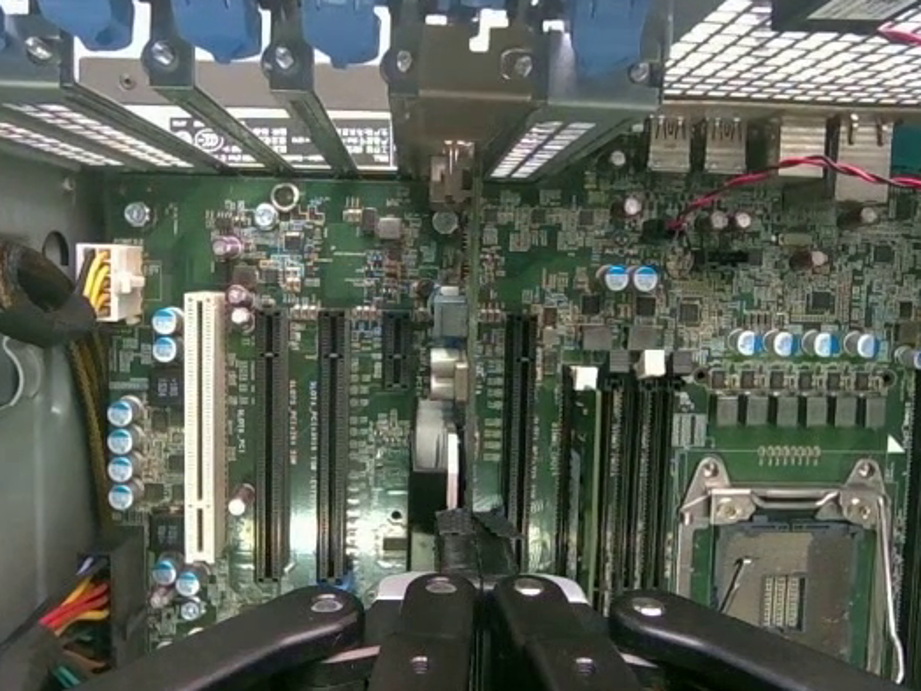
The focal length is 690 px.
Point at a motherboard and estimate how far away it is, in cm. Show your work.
Position in the image: (674, 403)
Endpoints: (111, 381), (913, 414)
Apparent span = √((913 − 111)² + (414 − 381)²) = 803 px
Physical span ≈ 27.3 cm
Depth = focal length × physical span ÷ apparent span = 690 × 27.3 ÷ 803 = 23.5 cm
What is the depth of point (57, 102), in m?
0.13
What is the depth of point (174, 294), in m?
0.23
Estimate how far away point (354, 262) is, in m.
0.23
